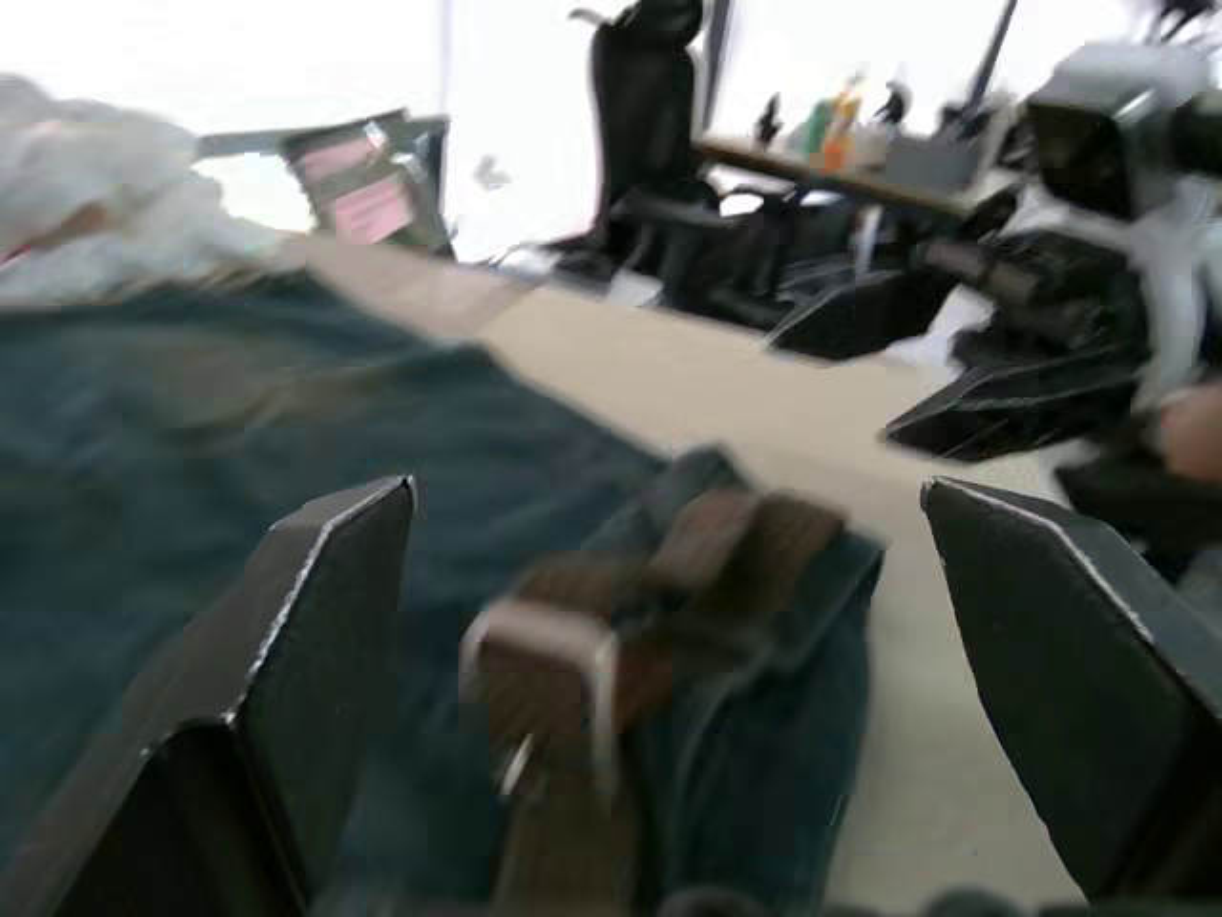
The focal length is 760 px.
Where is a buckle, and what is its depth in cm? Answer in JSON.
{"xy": [541, 663], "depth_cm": 19.5}
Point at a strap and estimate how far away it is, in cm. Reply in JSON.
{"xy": [587, 648], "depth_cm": 19.3}
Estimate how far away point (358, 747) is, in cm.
7.8
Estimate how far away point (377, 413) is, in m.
0.423
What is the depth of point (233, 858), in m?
0.060
